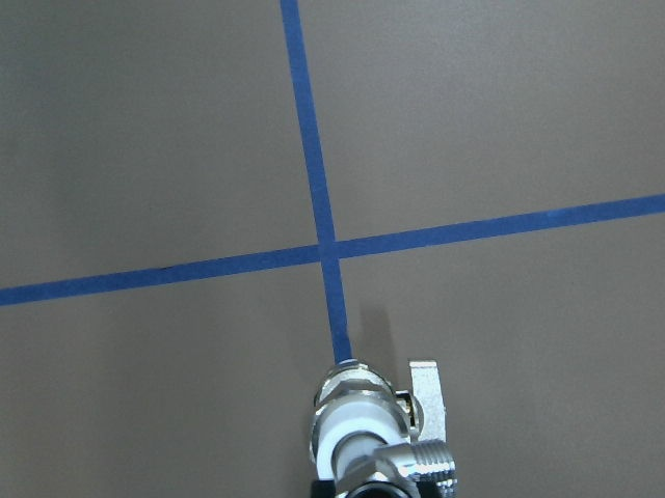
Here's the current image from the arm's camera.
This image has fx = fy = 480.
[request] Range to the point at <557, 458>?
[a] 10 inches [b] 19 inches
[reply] [a]
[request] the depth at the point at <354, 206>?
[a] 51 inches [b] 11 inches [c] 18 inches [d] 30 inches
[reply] [b]
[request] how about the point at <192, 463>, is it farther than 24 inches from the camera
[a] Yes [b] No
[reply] [b]
